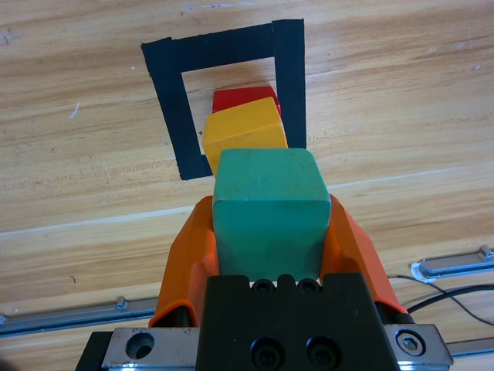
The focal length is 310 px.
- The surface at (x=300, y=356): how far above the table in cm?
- 17.9 centimetres
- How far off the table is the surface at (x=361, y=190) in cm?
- 0.0 centimetres
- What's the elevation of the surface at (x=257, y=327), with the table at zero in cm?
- 17.2 centimetres
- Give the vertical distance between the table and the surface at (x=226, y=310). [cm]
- 16.7 centimetres
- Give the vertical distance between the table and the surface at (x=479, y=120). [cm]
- 0.0 centimetres
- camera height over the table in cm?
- 21.0 centimetres
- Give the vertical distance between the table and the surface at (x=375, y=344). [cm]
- 17.8 centimetres
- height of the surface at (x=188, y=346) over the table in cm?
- 17.0 centimetres
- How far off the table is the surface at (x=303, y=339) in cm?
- 17.5 centimetres
